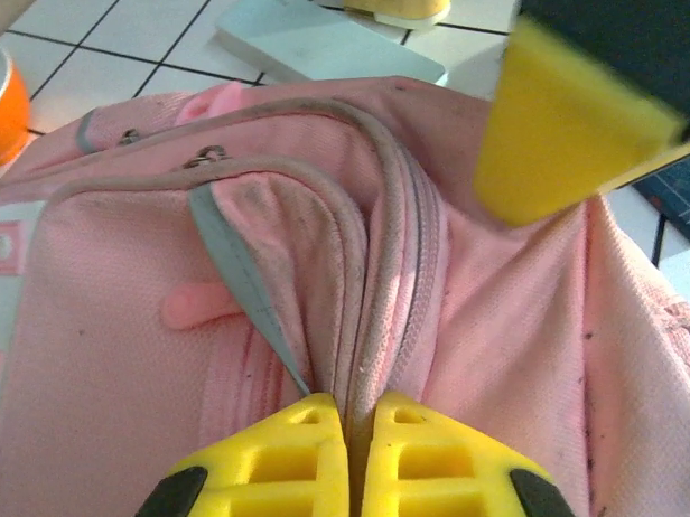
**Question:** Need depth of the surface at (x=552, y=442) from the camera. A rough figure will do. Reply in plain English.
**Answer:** Around 10 cm.

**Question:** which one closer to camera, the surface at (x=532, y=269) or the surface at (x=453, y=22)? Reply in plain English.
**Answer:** The nearer one is the surface at (x=532, y=269).

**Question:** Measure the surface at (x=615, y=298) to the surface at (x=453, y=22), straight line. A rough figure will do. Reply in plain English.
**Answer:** Roughly 33 cm in a straight line.

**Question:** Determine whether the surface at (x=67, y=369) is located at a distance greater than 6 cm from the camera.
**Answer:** yes

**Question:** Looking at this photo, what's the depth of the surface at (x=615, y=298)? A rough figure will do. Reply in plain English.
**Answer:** About 10 cm from the camera.

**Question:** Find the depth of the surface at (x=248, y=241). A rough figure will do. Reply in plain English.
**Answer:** Maybe 12 cm.

